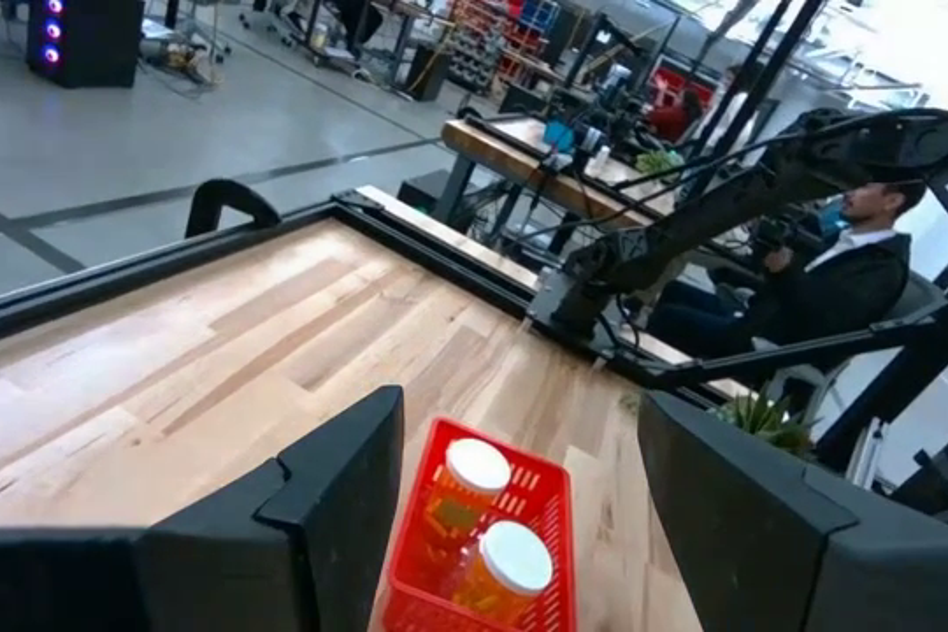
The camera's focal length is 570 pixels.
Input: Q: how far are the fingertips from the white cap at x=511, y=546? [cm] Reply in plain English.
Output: The distance from the fingertips to the white cap at x=511, y=546 is 25.1 cm.
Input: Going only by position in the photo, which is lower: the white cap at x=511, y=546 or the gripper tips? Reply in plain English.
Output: In the photo, the white cap at x=511, y=546 appears lower than the gripper tips.
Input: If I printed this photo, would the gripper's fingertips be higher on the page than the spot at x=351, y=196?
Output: No.
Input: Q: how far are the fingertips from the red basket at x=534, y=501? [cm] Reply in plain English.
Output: The distance from the fingertips to the red basket at x=534, y=501 is 35.2 cm.
